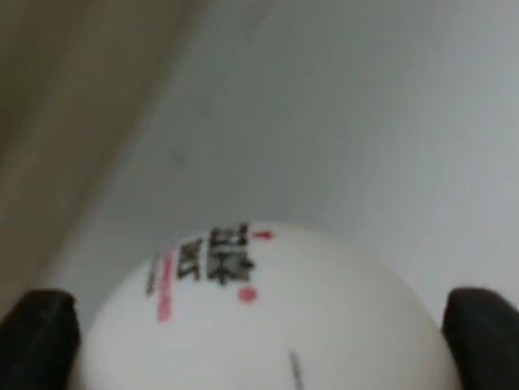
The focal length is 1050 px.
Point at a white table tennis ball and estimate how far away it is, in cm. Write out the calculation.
Location: (266, 377)
Opposite edges: (76, 359), (451, 359)
Span in the image = 451 - 76 = 375 px
Real span ≈ 3.6 cm
Distance from the camera = focal length × real span / span in the image = 1050 × 3.6 / 375 = 10.1 cm
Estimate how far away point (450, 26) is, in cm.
27.1
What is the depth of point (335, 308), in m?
0.10
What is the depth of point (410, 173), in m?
0.27
